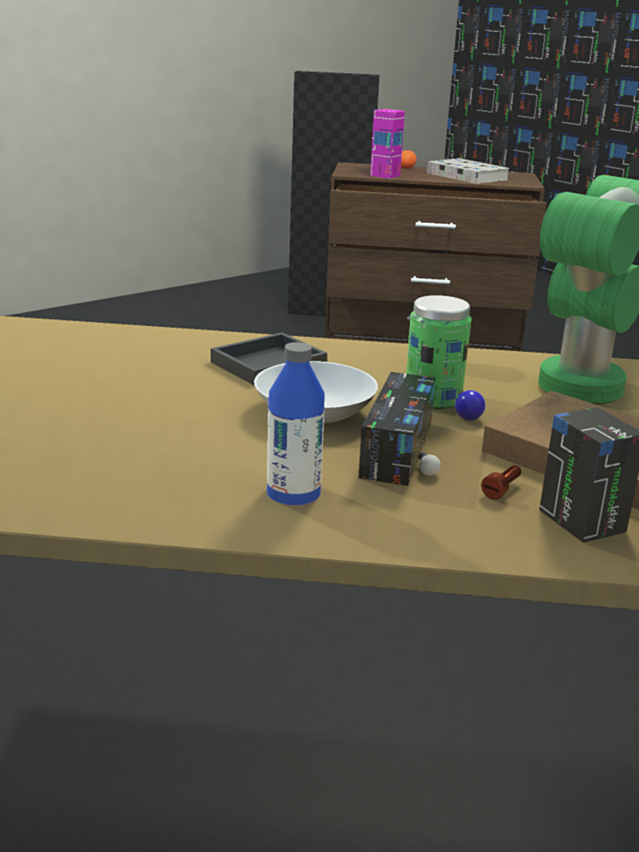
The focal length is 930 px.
- Estimate the real-world distance between the ball at x=470, y=405 and the bottle at x=295, y=430.
(A) 35 centimeters
(B) 17 centimeters
- A
- What's the distance from my viewpoint to the spot at pixel x=631, y=492?
(A) 103 centimeters
(B) 68 centimeters
(C) 45 centimeters
- A
- Tell me how far into the scene the ball at x=470, y=405 sits, measured from the camera.
(A) 221 centimeters
(B) 45 centimeters
(C) 130 centimeters
(D) 77 centimeters
- C
- What's the depth of the jar at x=440, y=345 in this frame?
(A) 79 centimeters
(B) 131 centimeters
- B
- is the bolt at x=499, y=482 further away than 50 centimeters from cam
(A) No
(B) Yes
- B
